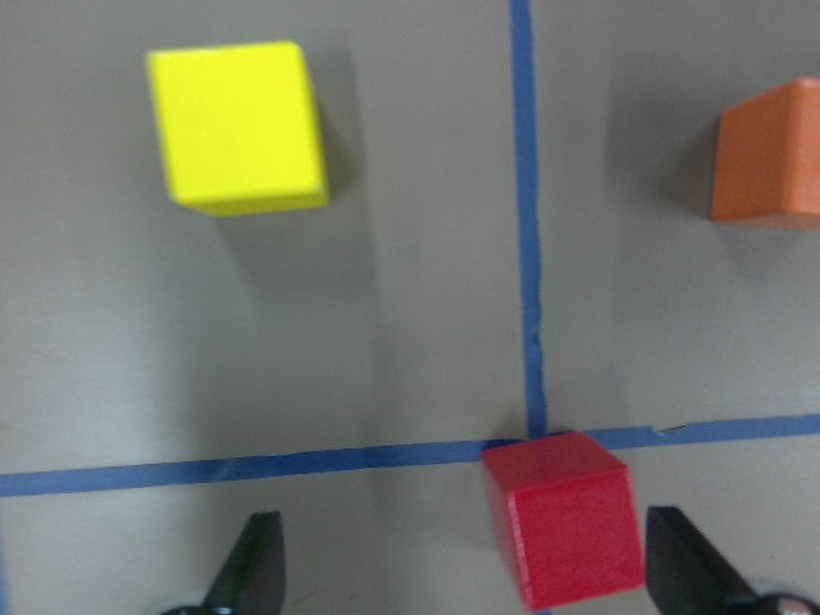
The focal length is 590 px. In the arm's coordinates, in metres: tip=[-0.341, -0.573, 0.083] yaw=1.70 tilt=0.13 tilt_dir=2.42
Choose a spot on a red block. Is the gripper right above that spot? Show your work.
Red block: at (561, 499)
Going straight down, the gripper lands at: (421, 434)
Gap right in the picture: about 0.046 m
Gap up in the picture: about -0.015 m
Picture right, in the arm's axes = (cos(yaw), sin(yaw)) = (cos(1.70), sin(1.70)) = (-0.129, 0.992)
Picture up, in the arm's axes = (-sin(yaw), cos(yaw)) = (-0.992, -0.129)
Move = gap right * picture right + gap up * picture up = 0.046 * (-0.129, 0.992) + (-0.015) * (-0.992, -0.129) = (0.009, 0.048) m
Goal = tip + move = (-0.341, -0.573) + (0.009, 0.048) = (-0.332, -0.525) m
Distance to move = sqrt(0.009^2 + 0.048^2) = 0.049 m
Lined up (within 0.02 m)? 0.049 >= 0.02, so no
